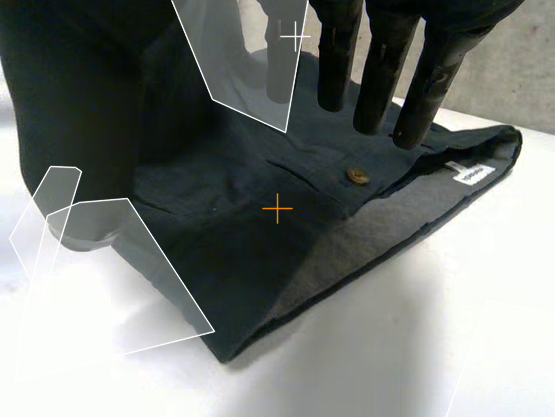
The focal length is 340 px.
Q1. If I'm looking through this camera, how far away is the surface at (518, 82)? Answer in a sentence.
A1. Measured from the camera, the surface at (518, 82) is 0.587 m away.

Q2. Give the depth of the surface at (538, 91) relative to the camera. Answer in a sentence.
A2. The estimated depth of the surface at (538, 91) from the camera is 0.574 m.

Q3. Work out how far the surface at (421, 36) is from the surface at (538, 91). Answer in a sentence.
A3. From the surface at (421, 36) to the surface at (538, 91) it is 0.228 m.

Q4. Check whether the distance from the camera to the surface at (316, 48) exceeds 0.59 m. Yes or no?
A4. yes

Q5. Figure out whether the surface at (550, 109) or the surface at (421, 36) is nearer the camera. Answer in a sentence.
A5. When the surface at (421, 36) and the surface at (550, 109) are compared by distance to the camera, the closer is the surface at (550, 109).

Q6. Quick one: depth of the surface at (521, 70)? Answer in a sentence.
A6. In this image, the depth of the surface at (521, 70) is roughly 0.579 m.

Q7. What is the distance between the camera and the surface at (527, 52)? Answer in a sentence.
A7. Looking through the camera, the surface at (527, 52) is about 0.568 m away.

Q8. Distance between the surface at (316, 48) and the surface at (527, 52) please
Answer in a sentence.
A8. The surface at (316, 48) and the surface at (527, 52) are 0.423 m apart.

